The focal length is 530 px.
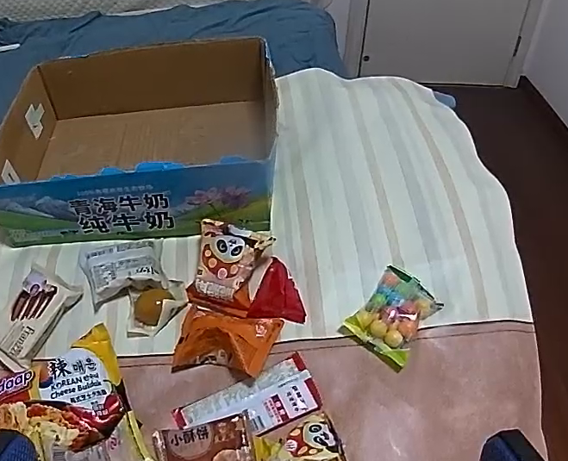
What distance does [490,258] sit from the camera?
605 mm

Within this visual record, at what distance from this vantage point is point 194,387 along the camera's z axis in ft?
1.75

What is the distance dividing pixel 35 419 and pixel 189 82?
1.691 feet

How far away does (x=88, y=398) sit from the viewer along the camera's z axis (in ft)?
1.65

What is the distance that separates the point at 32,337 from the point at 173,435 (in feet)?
0.67

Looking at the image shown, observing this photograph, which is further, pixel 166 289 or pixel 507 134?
pixel 507 134

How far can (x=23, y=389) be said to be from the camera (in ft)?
1.62

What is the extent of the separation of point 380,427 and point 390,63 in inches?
86.44

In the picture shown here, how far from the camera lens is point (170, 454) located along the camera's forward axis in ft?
1.56

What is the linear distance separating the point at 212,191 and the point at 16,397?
0.32 meters

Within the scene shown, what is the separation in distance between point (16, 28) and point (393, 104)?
1.68 meters

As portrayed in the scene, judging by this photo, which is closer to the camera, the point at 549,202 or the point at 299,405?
the point at 299,405

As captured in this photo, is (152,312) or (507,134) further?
(507,134)

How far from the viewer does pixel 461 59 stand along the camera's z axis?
7.954 feet

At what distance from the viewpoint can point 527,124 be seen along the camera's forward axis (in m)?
2.38

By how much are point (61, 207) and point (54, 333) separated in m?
0.15

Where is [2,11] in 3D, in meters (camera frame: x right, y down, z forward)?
(-1.105, -0.915, 1.769)

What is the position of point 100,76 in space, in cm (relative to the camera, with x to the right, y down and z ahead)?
(-27.1, -23.7, 73.5)

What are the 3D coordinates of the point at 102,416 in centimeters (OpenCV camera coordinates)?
(-18.7, 19.0, 49.6)

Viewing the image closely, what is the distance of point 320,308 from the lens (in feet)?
1.88

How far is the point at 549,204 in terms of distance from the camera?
2002mm
